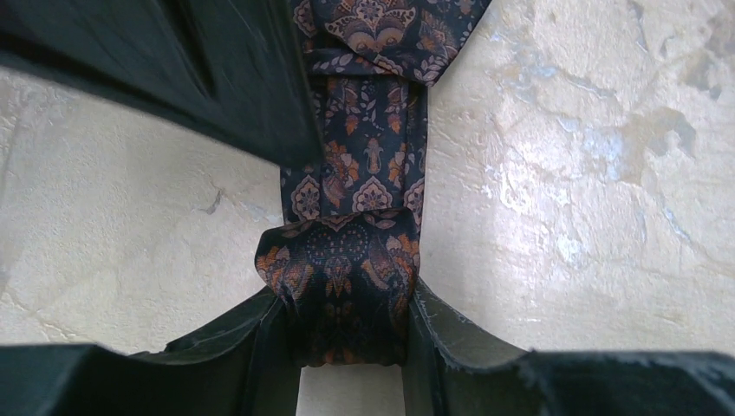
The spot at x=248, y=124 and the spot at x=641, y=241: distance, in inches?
About 6.1in apart.

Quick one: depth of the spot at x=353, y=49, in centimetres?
About 15.6cm from the camera.

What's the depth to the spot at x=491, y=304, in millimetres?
Estimated at 150mm.

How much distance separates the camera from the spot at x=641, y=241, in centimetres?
I'd say 15.1cm.

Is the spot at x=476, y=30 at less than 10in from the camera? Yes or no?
yes

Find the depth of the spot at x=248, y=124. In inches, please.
Around 3.9in.

